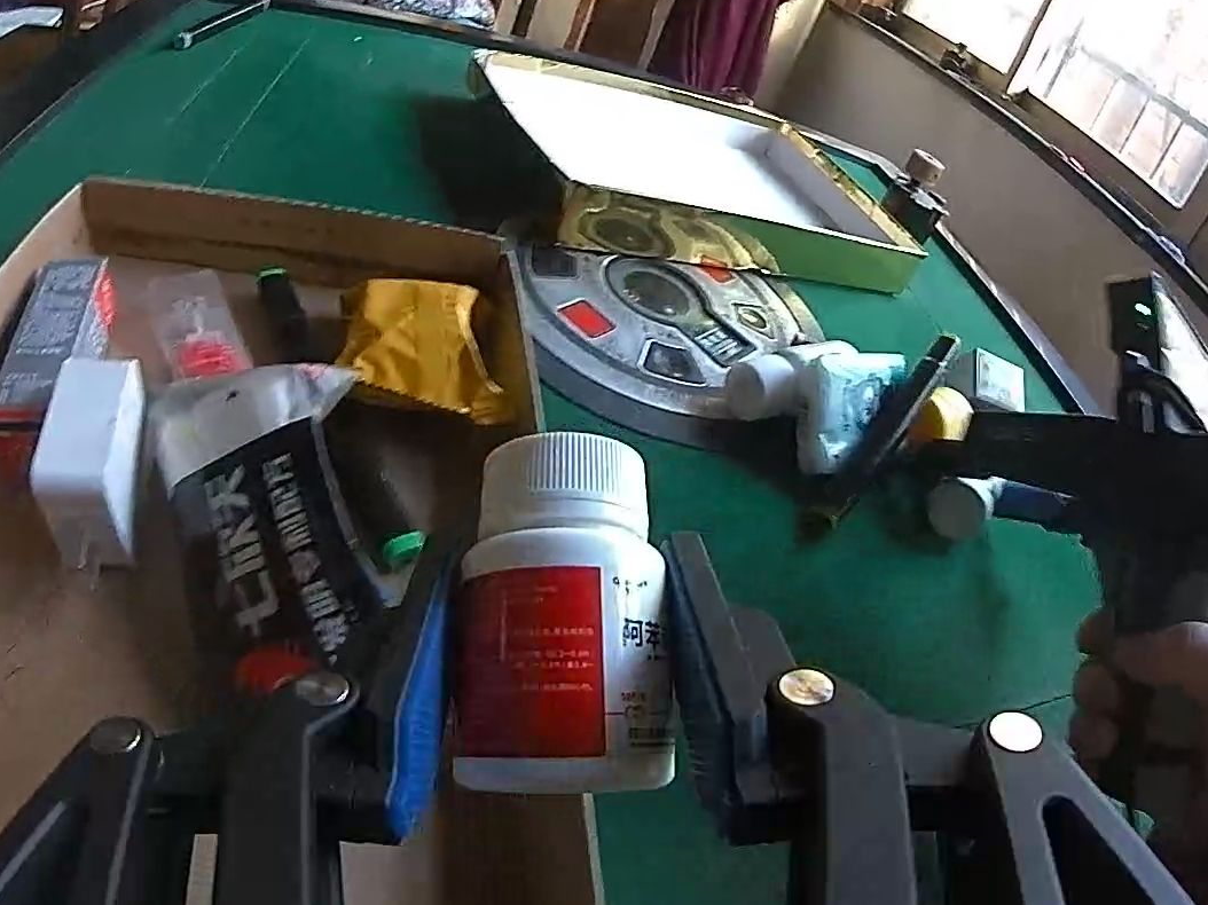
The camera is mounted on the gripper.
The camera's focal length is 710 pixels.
- To hide the yellow pouch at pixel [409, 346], which half of the photo should you cover, the right or left?
= left
- If both were the same real size, which would look smaller in the photo: the white bottle at pixel [563, 620] or the yellow pouch?
= the yellow pouch
